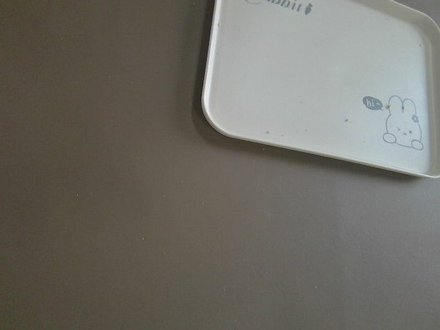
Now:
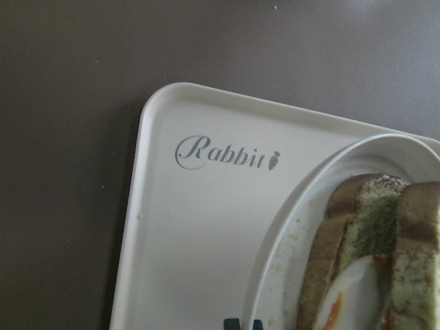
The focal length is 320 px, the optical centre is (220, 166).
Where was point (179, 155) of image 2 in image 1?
out of view
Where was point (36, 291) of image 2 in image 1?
[165, 23]
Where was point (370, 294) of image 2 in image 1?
out of view
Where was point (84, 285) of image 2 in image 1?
[193, 26]
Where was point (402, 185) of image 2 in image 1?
out of view
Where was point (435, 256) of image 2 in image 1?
out of view
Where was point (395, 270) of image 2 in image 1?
out of view
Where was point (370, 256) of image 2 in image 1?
out of view
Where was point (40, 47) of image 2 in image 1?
out of view
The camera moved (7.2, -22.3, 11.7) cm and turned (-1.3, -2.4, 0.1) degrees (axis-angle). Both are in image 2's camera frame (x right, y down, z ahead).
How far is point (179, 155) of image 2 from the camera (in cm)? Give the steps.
Same point in image 1: out of view, so can't triangulate
Depth by eye ≈ 23.0 cm
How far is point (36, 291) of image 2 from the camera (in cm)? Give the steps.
Same point in image 1: (165, 23)
Lens distortion: small
Corrected for the turn = (165, 23) rotated by (1.3, 2.4, -0.1) degrees = (178, 15)
Disparity in y = 15 − 291 = -276 px
Pixels from centre = 15 − 166 = -151 px
Depth = (focal length × move down − pixels from centre × move ahead) ÷ disparity = (320 × (-22.3) − (-151) × 11.7) ÷ (-276) = (-7136 − (-1766.7)) ÷ (-276) = -5369.3 ÷ (-276) = 19.5 cm
